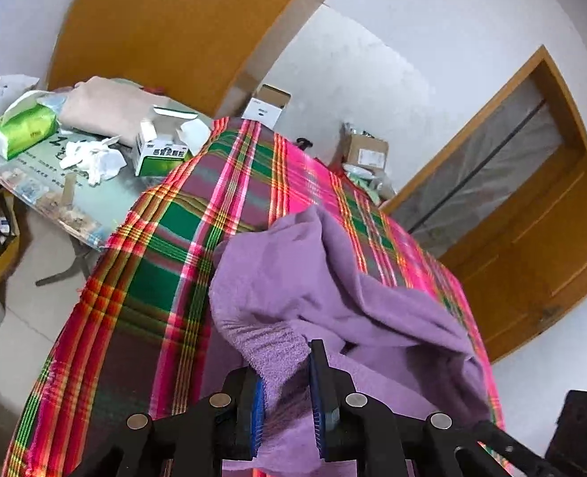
The spot at pixel (485, 194) appears at a camera distance of 168 cm.
The spot at pixel (338, 82) is at a depth of 118 cm.
The image puts the spot at pixel (329, 159) at a depth of 143 cm.
Looking at the spot at pixel (184, 109) and the spot at pixel (440, 68), the one further back is the spot at pixel (440, 68).
Of the spot at pixel (298, 107) and the spot at pixel (128, 314), the camera is closer to the spot at pixel (128, 314).
